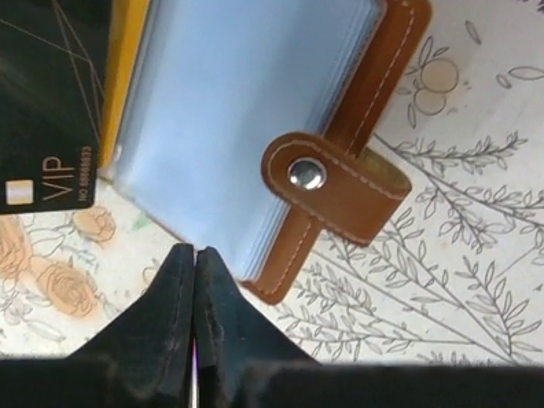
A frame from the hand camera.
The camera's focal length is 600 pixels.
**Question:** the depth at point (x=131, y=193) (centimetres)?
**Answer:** ~20.1cm

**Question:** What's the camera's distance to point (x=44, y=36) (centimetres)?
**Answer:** ~15.9cm

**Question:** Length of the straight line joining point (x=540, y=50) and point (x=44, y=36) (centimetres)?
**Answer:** ~13.3cm

